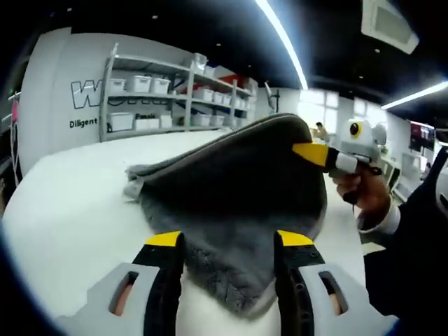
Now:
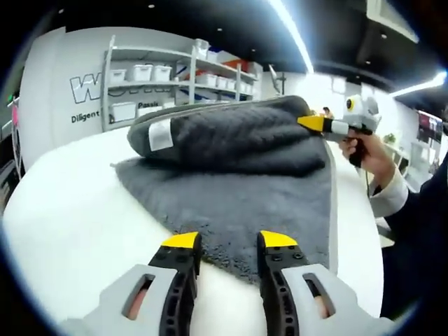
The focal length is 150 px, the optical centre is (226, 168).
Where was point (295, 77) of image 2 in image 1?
[289, 93]
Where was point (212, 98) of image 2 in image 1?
[207, 113]
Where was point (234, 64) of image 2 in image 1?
[230, 79]
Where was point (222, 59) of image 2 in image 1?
[219, 74]
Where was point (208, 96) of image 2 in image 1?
[203, 111]
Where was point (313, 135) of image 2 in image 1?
moved
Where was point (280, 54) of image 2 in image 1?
[275, 70]
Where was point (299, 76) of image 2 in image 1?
[293, 92]
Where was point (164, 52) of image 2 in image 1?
[164, 64]
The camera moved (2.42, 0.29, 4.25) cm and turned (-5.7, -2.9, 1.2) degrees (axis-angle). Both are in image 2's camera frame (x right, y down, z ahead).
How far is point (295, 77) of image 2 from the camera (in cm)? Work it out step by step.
In image 1: (289, 93)
Lens distortion: too large to triangulate
Estimated depth ~ 476.7 cm
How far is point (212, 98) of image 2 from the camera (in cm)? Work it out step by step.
In image 1: (207, 113)
Lens distortion: too large to triangulate
Estimated depth ~ 366.2 cm
